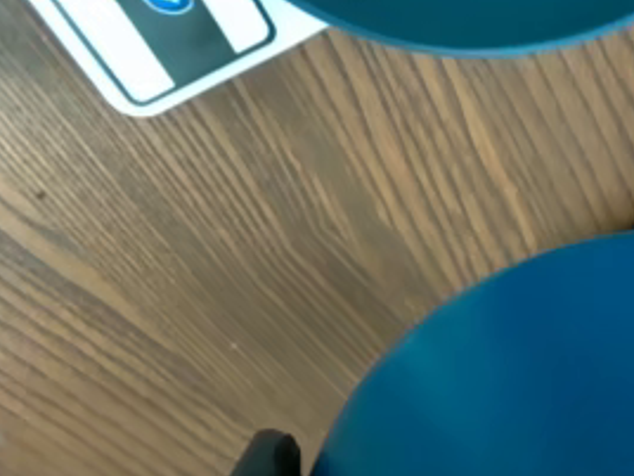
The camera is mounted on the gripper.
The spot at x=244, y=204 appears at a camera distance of 30.7 cm.
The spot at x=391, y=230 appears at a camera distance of 32.7 cm.
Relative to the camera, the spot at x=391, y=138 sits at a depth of 30.1 cm.
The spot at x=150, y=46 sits 24.5 cm from the camera.
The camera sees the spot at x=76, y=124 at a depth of 27.5 cm.
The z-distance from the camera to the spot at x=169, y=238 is 30.9 cm.
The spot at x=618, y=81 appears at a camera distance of 30.3 cm.
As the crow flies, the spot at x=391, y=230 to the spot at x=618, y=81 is 11.0 cm.
